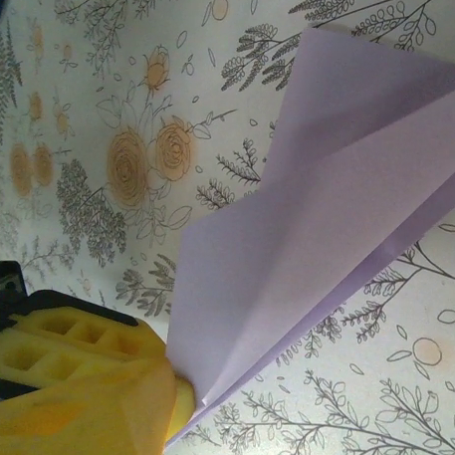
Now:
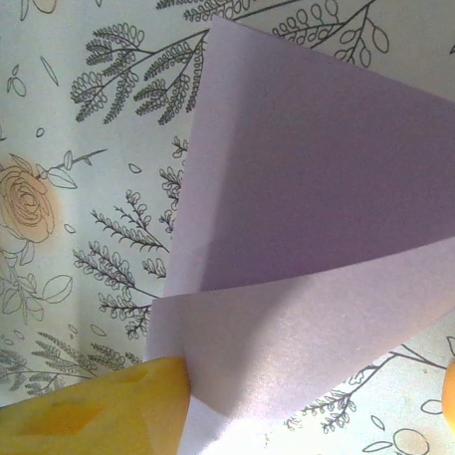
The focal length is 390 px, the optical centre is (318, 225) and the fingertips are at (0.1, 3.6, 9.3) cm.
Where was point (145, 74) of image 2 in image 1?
[273, 56]
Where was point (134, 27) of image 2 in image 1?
[272, 25]
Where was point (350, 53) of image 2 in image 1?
[410, 36]
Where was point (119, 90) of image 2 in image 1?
[254, 67]
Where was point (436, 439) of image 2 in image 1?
[448, 349]
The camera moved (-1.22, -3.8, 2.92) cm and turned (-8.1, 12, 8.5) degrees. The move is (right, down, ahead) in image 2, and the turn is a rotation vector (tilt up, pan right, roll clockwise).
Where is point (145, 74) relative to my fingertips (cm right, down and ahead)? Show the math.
Same point in image 1: (273, 56)
Lens distortion: small
Corrected for the turn = (273, 56) rotated by (8.1, -12, -8.5) degrees = (147, -10)
Parallax in y = -10 - 74 = -84 px
Pixels from centre = -10 - 225 = -235 px
Depth = (focal length · move down - pixels from centre · move ahead) / parallax = (390 · (-3.8) - (-235) · 2.92) / (-84) = (-1482 - (-686.2)) / (-84) = -795.8 / (-84) = 9.5 cm
Right of the camera = (x - centre x) · depth / focal length = (145 - 318) · 9.5 / 390 = -4.2 cm
Down from the camera = (y - centre y) · depth / focal length = (74 - 225) · 9.5 / 390 = -3.7 cm
From the fingertips = (right, down, depth) - fingertips = (-4.2, -3.7, 9.5) - (0.1, 3.6, 9.3) = (-4.3, -7.3, 0.2) cm
Would the fingertips close on that exact spot? no
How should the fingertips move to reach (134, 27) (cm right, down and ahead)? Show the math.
Same point in image 1: (272, 25)
Lens distortion: small
Corrected for the turn = (272, 25) rotated by (8.1, -12, -8.5) degrees = (139, -48)
Parallax in y = -48 - 27 = -75 px
Pixels from centre = -48 - 225 = -273 px
Depth = (focal length · move down - pixels from centre · move ahead) / parallax = (390 · (-3.8) - (-273) · 2.92) / (-75) = (-1482 - (-797.16)) / (-75) = -684.84 / (-75) = 9.1 cm
Right of the camera = (x - centre x) · depth / focal length = (134 - 318) · 9.1 / 390 = -4.3 cm
Down from the camera = (y - centre y) · depth / focal length = (27 - 225) · 9.1 / 390 = -4.6 cm
From the fingertips = (right, down, depth) - fingertips = (-4.3, -4.6, 9.1) - (0.1, 3.6, 9.3) = (-4.4, -8.2, -0.2) cm
Would the fingertips close on that exact spot? no
